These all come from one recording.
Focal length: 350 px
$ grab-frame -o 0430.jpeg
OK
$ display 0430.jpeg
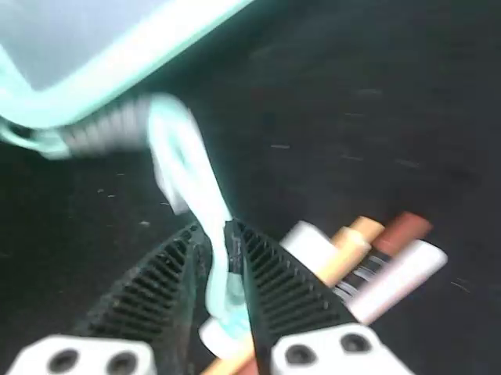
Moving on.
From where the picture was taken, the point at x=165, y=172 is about 15.4 centimetres away.
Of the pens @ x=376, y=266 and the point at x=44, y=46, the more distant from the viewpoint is the pens @ x=376, y=266.
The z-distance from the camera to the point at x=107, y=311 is 8.8 centimetres.
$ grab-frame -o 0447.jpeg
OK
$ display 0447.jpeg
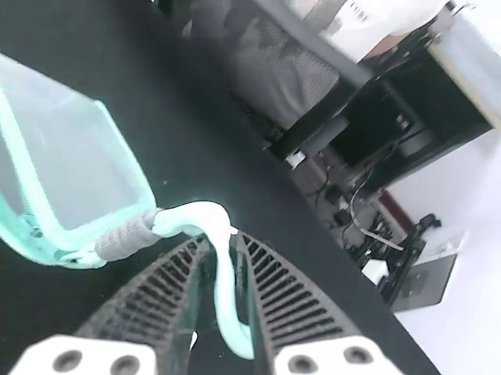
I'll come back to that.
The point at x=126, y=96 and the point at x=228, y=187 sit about 17.3 centimetres from each other.
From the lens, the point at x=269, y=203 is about 49.1 centimetres away.
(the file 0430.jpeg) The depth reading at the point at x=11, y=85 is 14.2 centimetres.
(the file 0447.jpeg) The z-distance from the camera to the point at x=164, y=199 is 41.9 centimetres.
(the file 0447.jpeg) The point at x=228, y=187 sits 46.9 centimetres from the camera.
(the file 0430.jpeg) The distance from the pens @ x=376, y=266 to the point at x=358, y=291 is 1.6 centimetres.
